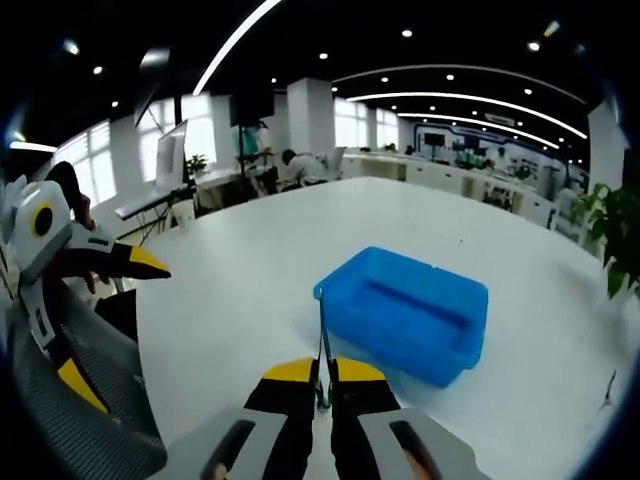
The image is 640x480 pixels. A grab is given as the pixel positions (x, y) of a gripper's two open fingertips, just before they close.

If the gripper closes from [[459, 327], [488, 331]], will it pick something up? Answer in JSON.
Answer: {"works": true}

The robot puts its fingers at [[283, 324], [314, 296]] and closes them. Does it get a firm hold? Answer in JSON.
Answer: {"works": false, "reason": "slips"}

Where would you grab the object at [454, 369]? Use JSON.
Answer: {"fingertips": [[453, 330], [490, 345]]}

